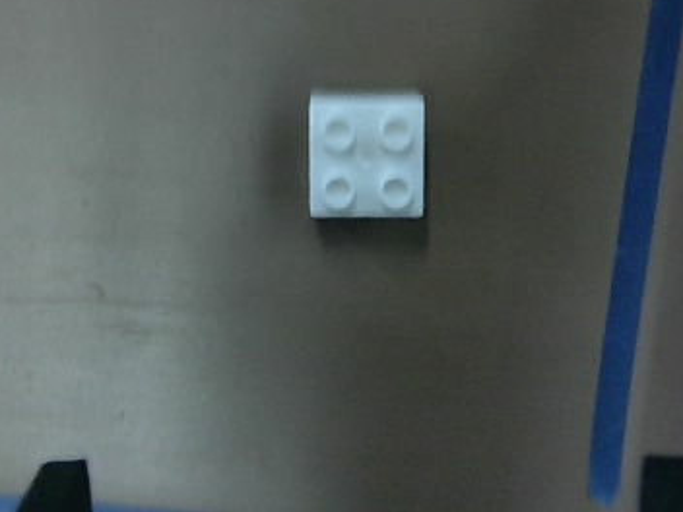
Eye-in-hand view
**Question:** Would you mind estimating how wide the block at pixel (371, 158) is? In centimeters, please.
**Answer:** Approx. 3.3 centimeters.

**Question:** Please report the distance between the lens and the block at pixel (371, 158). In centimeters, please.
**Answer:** Approx. 25.8 centimeters.

